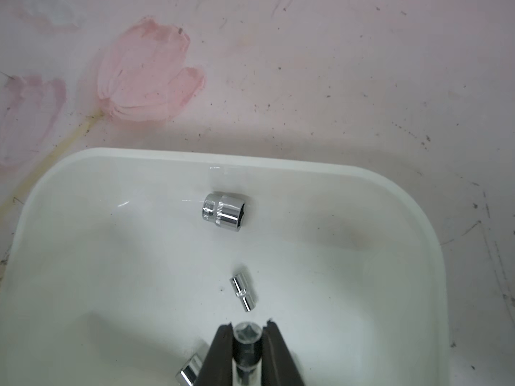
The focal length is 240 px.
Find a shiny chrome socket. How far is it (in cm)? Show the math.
Location: (222, 208)
Edges: (203, 205), (242, 216)
Apparent size = sqrt((242 - 203)**2 + (216 - 205)**2) = 41 px
Real size ~ 3.2 cm
Distance = focal length * real size / apparent size = 240 * 3.2 / 41 = 18.7 cm
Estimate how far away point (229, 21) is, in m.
0.237
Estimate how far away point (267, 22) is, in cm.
23.2
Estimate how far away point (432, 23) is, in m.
0.213
